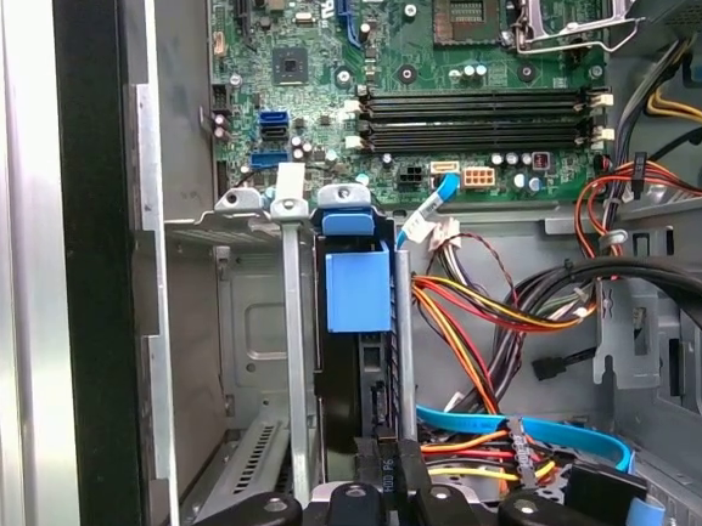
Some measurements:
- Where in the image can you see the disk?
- (358,332)
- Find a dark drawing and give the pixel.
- I don't see the dark drawing anywhere in the frame.
